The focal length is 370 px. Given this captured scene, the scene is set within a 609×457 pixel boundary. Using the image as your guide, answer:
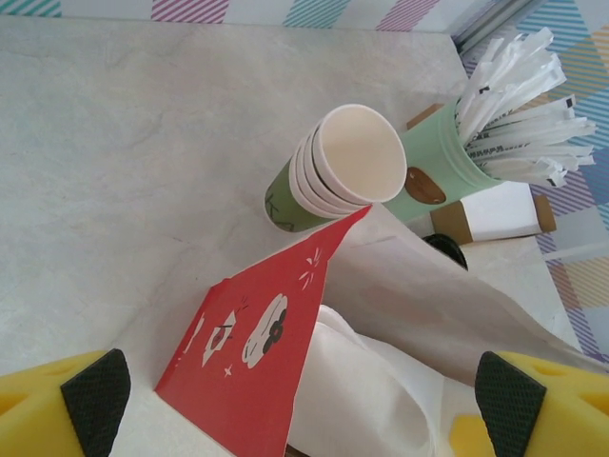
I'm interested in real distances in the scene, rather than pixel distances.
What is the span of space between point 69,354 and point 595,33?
82.7cm

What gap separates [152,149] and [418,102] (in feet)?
1.40

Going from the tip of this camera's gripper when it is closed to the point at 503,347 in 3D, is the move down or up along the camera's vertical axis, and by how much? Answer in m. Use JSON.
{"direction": "down", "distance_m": 0.036}

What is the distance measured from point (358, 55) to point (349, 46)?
0.063 ft

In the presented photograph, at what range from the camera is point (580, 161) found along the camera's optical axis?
1.155 feet

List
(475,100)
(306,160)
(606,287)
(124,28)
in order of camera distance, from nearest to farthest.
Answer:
(306,160)
(475,100)
(124,28)
(606,287)

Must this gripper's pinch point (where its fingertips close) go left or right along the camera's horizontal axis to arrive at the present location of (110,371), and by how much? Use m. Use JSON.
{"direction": "left", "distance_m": 0.045}

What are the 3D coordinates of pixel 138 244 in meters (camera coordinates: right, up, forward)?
(-0.155, -0.014, 0.359)

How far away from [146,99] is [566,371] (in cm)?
42.5

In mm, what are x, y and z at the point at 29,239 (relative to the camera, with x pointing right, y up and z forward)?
(-232, -8, 319)

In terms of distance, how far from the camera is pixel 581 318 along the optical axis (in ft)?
2.28

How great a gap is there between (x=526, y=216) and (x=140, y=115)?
1.875 ft

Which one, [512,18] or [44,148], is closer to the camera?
[44,148]

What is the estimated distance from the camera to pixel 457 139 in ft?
1.22

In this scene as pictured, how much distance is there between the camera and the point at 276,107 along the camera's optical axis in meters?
0.47

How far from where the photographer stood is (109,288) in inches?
13.29

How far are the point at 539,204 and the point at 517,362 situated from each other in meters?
0.63

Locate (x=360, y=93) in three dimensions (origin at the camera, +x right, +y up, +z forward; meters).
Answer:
(0.090, 0.200, 0.549)

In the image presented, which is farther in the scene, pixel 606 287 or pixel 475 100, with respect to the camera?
pixel 606 287

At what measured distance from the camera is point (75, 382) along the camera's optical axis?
74 mm

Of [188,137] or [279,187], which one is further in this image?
[188,137]

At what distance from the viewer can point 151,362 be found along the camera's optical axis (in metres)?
0.34

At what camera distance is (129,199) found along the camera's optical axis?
36.6cm

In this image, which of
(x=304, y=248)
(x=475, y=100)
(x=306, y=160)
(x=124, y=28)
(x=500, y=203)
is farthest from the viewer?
(x=500, y=203)

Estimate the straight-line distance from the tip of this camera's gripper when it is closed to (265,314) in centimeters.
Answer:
9.8

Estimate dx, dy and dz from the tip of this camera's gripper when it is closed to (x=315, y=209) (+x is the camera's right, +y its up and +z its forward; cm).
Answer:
(1.4, 5.3, 24.1)

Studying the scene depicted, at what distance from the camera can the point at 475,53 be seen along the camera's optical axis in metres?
0.72
